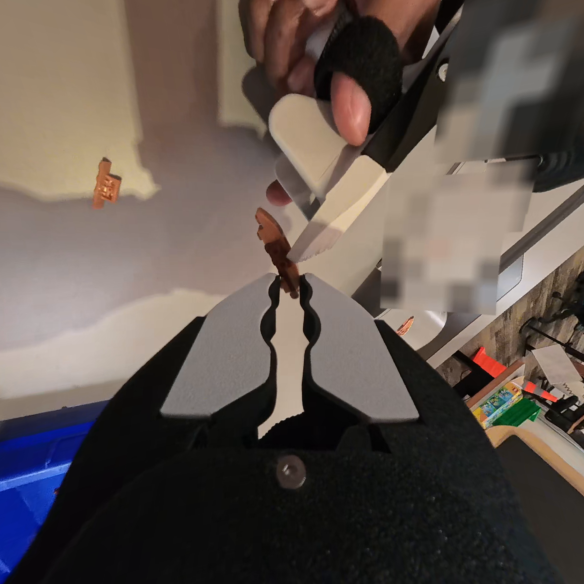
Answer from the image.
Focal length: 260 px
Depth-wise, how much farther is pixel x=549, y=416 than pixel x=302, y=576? About 445.6 cm.
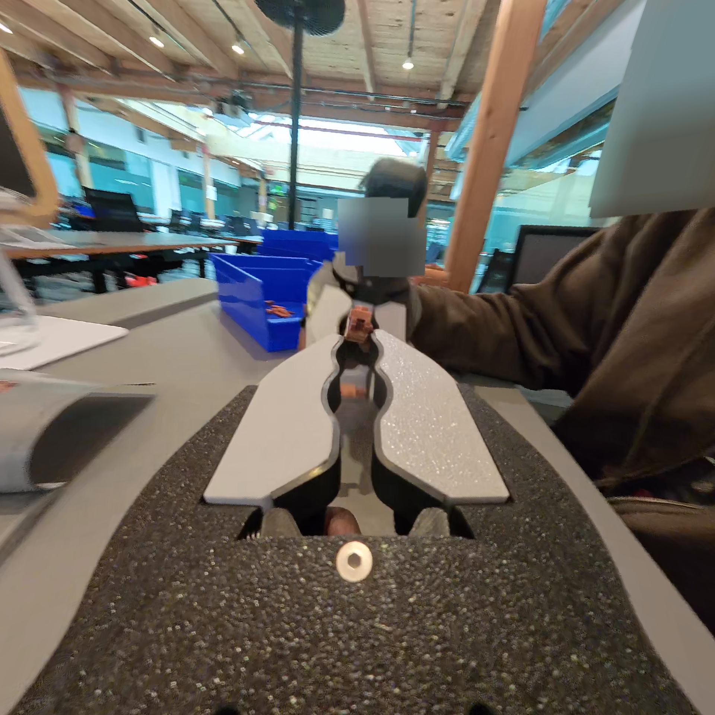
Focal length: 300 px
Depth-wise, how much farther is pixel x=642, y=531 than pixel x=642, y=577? About 3.4 cm.
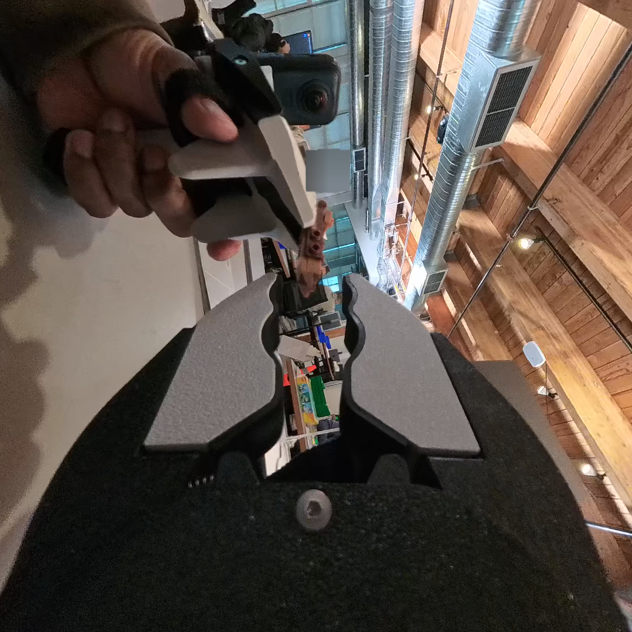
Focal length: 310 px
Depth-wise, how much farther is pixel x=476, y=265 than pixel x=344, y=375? About 452.8 cm.
